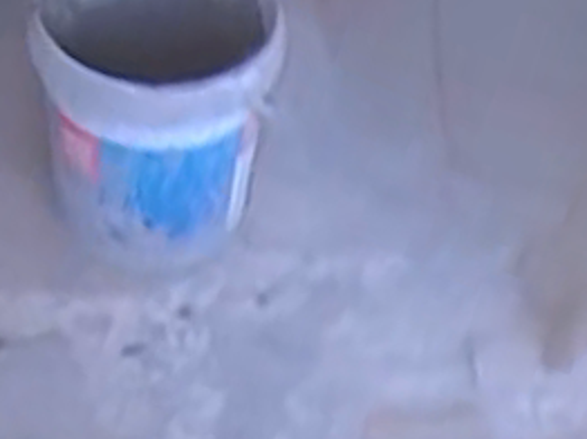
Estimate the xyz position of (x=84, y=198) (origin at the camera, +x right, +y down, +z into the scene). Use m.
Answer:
(-0.262, -0.026, 1.576)

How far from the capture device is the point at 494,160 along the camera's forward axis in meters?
1.884

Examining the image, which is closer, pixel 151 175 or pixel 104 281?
pixel 151 175

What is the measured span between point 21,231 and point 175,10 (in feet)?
1.330

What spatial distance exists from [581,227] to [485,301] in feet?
0.634

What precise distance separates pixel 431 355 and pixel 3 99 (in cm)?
67.1

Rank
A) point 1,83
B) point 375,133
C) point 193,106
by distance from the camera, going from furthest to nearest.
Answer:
point 375,133 > point 1,83 > point 193,106

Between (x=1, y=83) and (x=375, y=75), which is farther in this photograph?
(x=375, y=75)

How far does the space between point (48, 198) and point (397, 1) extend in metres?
0.681

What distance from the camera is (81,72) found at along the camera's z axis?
4.572 feet

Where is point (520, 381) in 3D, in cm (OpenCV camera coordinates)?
(29.4, 20.9, 161.4)

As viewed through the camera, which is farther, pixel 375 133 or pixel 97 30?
pixel 375 133

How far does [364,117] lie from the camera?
1908 mm

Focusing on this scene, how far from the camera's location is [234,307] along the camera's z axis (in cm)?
165.2

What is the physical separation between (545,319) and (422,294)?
0.172 m

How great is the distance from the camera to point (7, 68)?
67.19 inches

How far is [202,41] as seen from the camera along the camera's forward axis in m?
1.491

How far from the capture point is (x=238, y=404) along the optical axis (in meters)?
1.564

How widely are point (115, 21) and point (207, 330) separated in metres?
0.408

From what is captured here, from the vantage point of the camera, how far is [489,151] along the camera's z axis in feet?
6.199

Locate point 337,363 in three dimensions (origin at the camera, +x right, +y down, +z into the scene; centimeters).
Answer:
(5.6, 18.5, 160.2)

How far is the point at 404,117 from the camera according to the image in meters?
1.921

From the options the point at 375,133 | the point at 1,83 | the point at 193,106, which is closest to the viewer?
the point at 193,106
